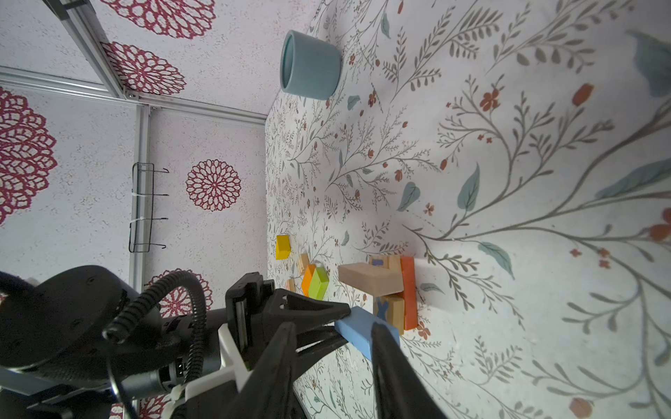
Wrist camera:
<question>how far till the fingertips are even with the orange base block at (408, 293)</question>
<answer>9.4 centimeters.</answer>
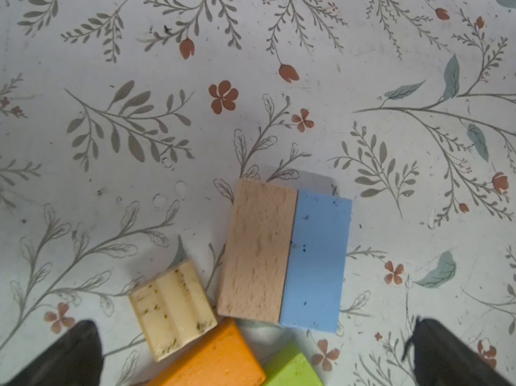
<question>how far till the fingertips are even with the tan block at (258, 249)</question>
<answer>6.0 centimeters.</answer>
